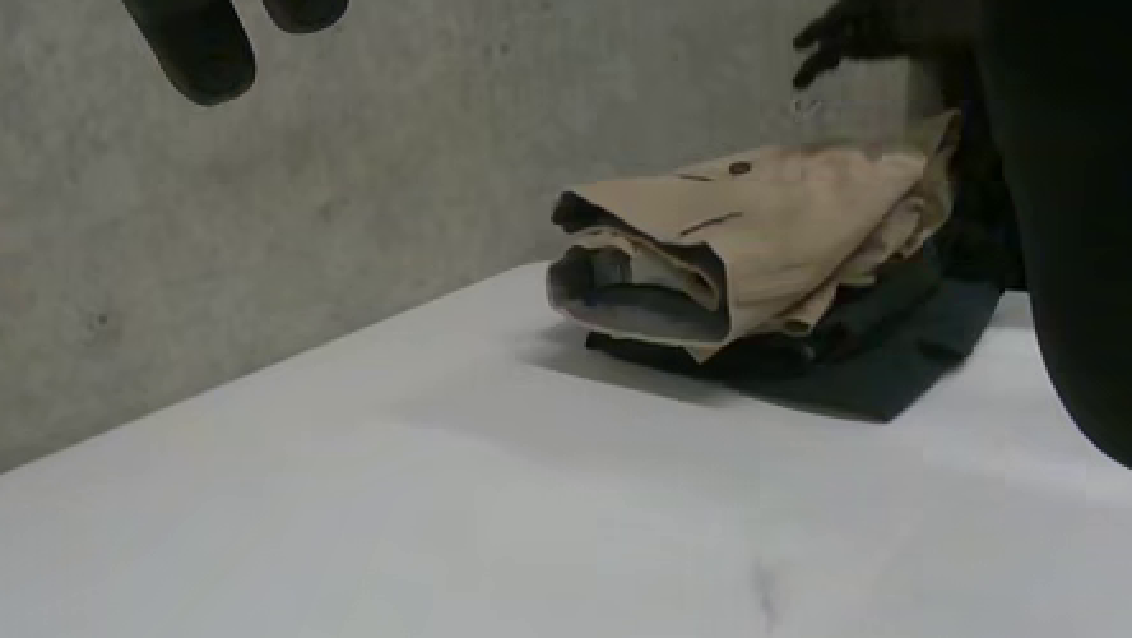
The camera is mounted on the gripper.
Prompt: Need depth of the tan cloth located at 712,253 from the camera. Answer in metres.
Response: The tan cloth located at 712,253 appears at a camera distance of 0.608 m.

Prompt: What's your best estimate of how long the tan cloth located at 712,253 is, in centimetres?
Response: The estimated length of the tan cloth located at 712,253 is 27.2 cm.

